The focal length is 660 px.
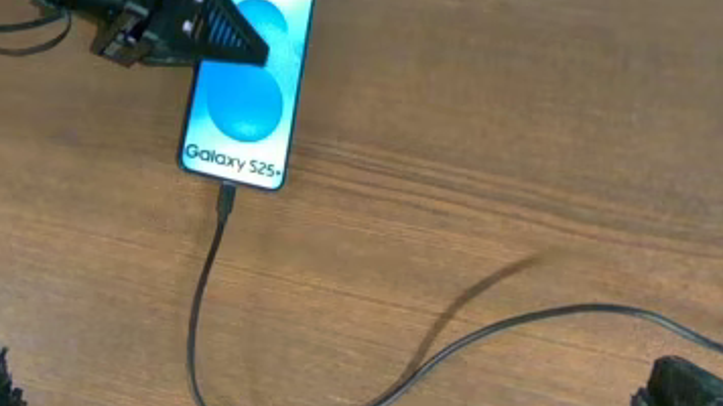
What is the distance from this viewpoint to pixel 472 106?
481mm

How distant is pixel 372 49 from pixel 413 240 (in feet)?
0.512

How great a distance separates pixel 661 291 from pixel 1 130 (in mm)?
487

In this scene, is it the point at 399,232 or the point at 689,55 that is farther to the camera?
the point at 689,55

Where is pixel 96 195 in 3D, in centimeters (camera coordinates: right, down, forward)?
(-19.4, -0.5, 47.4)

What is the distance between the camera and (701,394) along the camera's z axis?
8.5cm

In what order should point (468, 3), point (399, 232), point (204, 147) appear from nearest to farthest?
1. point (204, 147)
2. point (399, 232)
3. point (468, 3)

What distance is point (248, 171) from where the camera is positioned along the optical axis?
432 millimetres

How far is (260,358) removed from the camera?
427mm

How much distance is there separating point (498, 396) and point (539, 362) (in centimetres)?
3.3

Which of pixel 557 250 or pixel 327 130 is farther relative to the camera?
pixel 327 130

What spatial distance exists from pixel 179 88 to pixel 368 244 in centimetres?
19.4

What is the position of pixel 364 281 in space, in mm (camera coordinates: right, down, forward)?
(1, 51, 441)

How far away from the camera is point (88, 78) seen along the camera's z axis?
51.1 centimetres

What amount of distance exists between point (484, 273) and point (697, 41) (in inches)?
9.51

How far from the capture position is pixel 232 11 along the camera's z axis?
1.332ft

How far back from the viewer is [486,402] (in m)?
0.411

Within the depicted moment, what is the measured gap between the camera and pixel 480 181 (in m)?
0.460

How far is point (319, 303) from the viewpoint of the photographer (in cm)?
43.7

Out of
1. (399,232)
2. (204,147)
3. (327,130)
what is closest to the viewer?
(204,147)

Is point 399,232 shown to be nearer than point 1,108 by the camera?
Yes

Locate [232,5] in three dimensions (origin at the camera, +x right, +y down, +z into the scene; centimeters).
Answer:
(-8.2, -12.6, 40.6)

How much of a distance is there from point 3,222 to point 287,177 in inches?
8.30
